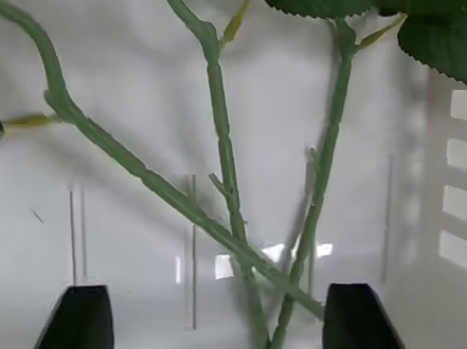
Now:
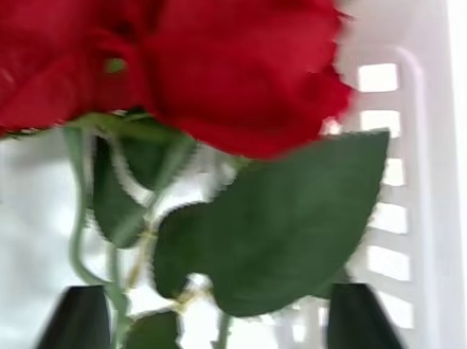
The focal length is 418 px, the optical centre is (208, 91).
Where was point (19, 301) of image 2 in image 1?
[81, 37]
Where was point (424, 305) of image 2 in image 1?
out of view
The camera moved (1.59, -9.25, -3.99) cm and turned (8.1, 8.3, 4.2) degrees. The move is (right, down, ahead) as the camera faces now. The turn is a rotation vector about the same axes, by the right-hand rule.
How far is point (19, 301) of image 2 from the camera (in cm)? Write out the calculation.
Same point in image 1: (81, 37)
Lens distortion: small
Without the rotation = (81, 37) rotated by (-8.1, -8.3, -4.2) degrees = (11, 107)
Parallax in y = 107 - 301 = -194 px
Pixels from centre = 107 - 91 = 16 px
Depth = (focal length * move down - pixels from centre * move ahead) / parallax = (418 * (-9.25) - 16 * (-3.99)) / (-194) = (-3866.5 - (-63.84)) / (-194) = -3802.66 / (-194) = 19.6 cm
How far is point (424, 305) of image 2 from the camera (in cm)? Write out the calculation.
Same point in image 1: out of view, so can't triangulate
Depth by eye ~ 21.2 cm
